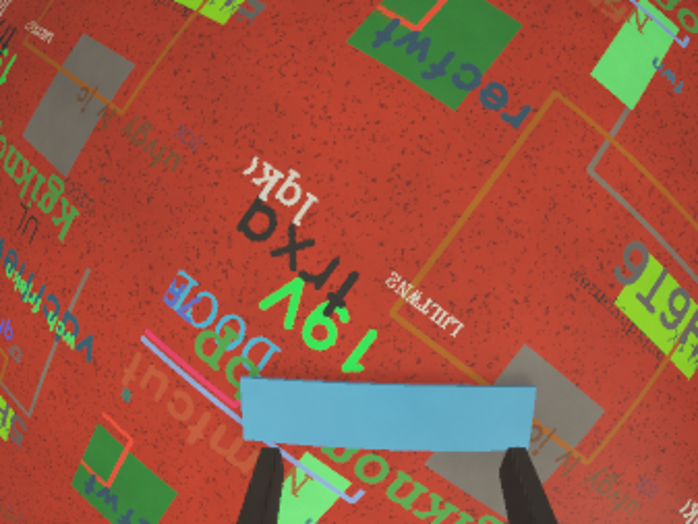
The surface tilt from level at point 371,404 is 0 degrees.
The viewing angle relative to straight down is 7 degrees.
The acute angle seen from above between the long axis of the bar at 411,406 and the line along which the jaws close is 0 degrees.
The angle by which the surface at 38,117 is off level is 0 degrees.
